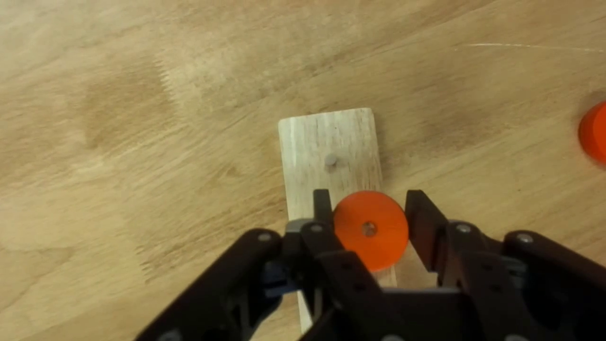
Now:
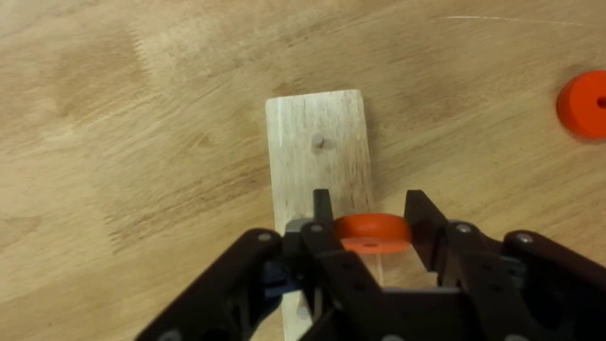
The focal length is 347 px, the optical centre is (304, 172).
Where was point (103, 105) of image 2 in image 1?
[131, 136]
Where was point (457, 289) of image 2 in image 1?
on the gripper
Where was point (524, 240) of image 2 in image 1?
on the gripper
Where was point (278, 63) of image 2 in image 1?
[303, 92]
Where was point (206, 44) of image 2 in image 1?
[231, 75]
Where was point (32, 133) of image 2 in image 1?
[62, 165]
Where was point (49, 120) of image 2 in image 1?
[78, 152]
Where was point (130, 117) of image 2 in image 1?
[159, 148]
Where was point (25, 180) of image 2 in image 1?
[58, 211]
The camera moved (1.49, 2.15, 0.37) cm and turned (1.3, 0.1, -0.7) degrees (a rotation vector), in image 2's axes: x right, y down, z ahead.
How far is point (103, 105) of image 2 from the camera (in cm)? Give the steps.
Same point in image 1: (131, 136)
Lens distortion: small
With the camera's turn undone = (131, 136) rotated by (-1.3, -0.1, 0.7) degrees = (131, 142)
Disparity in y = 142 − 105 = 37 px
Pixels from centre = 142 − 172 = -30 px
Depth = (focal length × move down − pixels from centre × move ahead) ÷ disparity = (347 × 2.15 − (-30) × 0.37) ÷ 37 = (746.05 − (-11.1)) ÷ 37 = 757.15 ÷ 37 = 20.5 cm
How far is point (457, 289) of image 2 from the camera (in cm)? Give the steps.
Same point in image 1: it moves with the camera, so can't triangulate
Depth ≈ 9.8 cm
